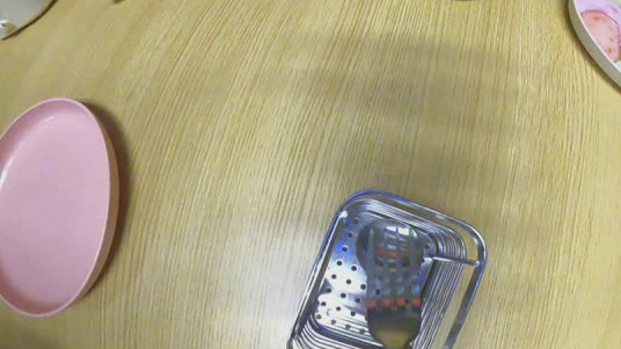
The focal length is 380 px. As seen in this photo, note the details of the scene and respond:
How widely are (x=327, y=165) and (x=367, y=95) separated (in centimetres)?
7.2

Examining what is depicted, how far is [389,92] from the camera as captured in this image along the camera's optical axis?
0.295m

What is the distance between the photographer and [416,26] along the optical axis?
0.309 meters

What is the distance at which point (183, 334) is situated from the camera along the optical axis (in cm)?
27.4

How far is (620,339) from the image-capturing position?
219mm

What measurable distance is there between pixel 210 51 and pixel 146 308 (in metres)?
0.260

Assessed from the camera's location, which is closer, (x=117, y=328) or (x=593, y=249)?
(x=593, y=249)

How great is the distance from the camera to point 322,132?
29.4 centimetres

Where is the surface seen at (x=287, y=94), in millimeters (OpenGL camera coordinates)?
(-21, 75, -307)

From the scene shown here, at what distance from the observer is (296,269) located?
0.898ft

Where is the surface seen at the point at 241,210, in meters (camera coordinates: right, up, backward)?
(-0.054, -0.030, -0.289)

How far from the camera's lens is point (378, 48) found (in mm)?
307

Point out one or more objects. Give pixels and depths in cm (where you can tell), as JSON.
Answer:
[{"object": "table", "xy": [300, 78], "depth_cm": 30.9}, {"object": "pink plate", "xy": [45, 208]}, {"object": "fork", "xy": [393, 304]}, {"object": "wire cutlery holder", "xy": [346, 327]}]

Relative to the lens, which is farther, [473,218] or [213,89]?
[213,89]

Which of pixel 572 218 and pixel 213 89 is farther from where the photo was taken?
pixel 213 89

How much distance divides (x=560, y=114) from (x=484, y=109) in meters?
0.071

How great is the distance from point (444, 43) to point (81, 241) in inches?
14.51

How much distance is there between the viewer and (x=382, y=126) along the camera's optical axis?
0.947ft
